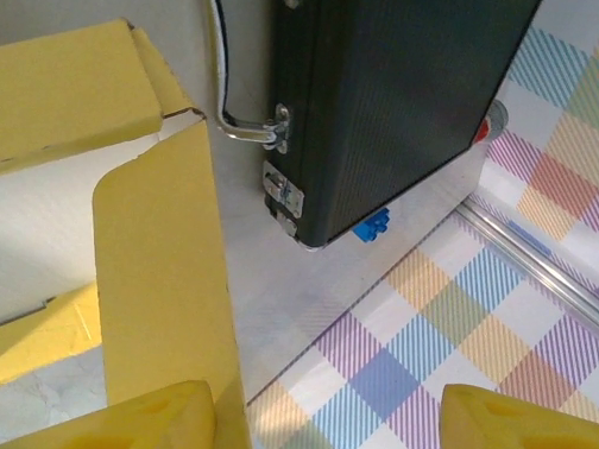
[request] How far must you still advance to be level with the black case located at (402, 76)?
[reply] I'd say 8.1 inches.
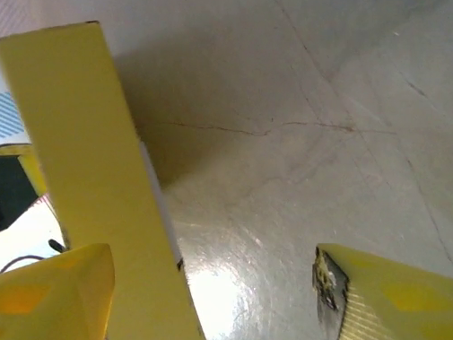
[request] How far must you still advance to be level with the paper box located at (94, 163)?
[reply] I'd say 1.4 inches.
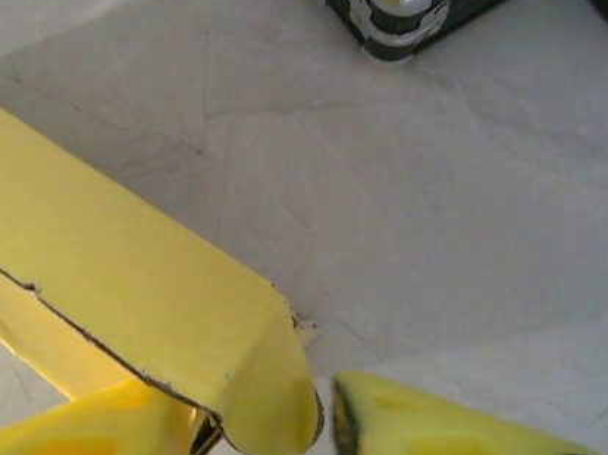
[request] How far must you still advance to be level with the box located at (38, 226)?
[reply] I'd say 0.6 inches.
